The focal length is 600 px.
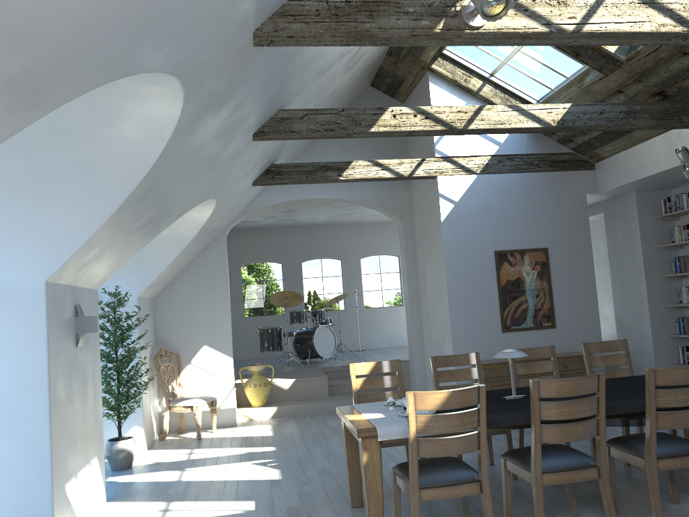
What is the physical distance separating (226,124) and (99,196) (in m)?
1.08

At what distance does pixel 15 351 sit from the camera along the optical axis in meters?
3.82

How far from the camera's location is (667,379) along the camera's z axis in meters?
3.58

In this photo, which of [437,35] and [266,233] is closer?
[437,35]

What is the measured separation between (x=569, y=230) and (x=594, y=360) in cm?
266

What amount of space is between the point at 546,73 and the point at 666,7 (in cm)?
342

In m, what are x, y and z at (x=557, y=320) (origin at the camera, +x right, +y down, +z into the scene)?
(2.75, 0.80, 7.72)

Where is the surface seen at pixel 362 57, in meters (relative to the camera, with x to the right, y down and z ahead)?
(0.20, -2.25, 6.70)

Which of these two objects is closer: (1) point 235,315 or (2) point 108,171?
(2) point 108,171

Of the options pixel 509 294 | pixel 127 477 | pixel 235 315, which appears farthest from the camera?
pixel 235 315

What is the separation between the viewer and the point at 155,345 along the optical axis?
8.05 m

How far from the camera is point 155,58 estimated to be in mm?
2682

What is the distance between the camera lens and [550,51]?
6.75 m

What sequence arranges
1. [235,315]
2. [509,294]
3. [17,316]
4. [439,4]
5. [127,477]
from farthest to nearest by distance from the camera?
[235,315]
[509,294]
[127,477]
[17,316]
[439,4]

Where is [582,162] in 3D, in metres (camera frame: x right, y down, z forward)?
(3.19, -1.28, 8.00)

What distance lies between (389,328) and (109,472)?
8.54m

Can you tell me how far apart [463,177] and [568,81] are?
65.1 inches

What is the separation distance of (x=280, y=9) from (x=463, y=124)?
270 centimetres

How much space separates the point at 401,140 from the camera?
8951 mm

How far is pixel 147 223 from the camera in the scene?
4796 millimetres

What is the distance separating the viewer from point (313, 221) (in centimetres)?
1316

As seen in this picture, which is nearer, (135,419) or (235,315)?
(135,419)

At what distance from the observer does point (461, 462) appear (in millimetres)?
3665
